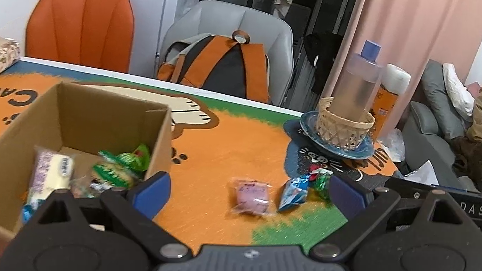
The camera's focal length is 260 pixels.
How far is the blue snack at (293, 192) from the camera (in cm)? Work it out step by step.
Physical size ≈ 3.2 cm
Edge pixels: (283, 190), (307, 195)
Size in pixels = sqrt((307 - 283)^2 + (195 - 190)^2) = 25 px
Distance = focal length * physical size / size in pixels = 260 * 3.2 / 25 = 33.3 cm
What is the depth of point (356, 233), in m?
0.07
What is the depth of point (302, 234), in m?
0.30
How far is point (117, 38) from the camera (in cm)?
92.8
